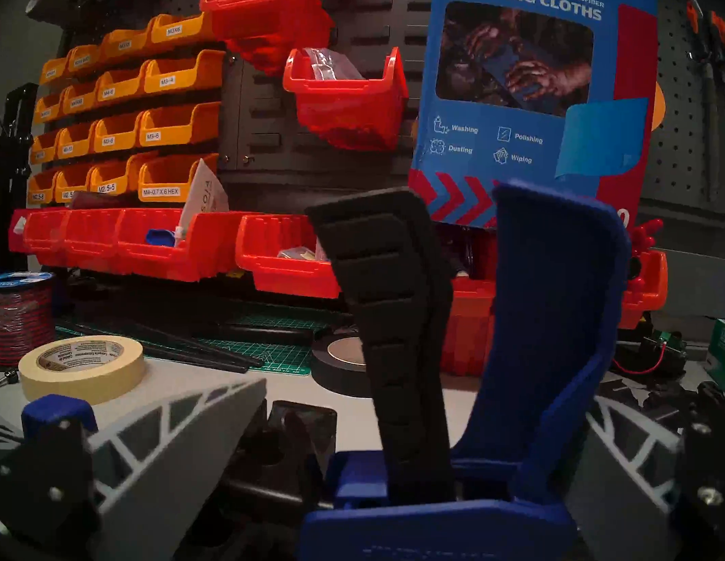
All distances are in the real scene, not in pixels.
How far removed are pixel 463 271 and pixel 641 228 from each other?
0.557 feet

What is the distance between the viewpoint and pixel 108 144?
1.461ft

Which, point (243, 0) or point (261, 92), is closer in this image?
point (243, 0)

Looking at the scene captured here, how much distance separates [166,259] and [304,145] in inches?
9.85

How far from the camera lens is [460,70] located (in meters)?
0.223

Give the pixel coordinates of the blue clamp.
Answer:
(422, 547)

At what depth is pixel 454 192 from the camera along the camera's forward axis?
0.242 meters

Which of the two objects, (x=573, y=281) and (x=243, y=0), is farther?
(x=243, y=0)

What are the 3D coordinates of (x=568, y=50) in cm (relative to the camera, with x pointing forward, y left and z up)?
(20.4, -14.6, 16.8)

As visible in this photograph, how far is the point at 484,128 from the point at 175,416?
9.73 inches

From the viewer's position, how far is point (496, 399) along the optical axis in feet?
0.206

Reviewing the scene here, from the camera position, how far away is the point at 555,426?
0.207 ft

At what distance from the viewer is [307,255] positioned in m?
0.386

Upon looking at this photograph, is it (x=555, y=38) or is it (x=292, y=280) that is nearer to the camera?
(x=555, y=38)

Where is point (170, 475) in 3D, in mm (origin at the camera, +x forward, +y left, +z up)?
(65, 42, -42)

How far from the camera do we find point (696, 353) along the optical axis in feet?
1.345

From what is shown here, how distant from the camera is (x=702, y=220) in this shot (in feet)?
1.202

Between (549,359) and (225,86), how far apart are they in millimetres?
571
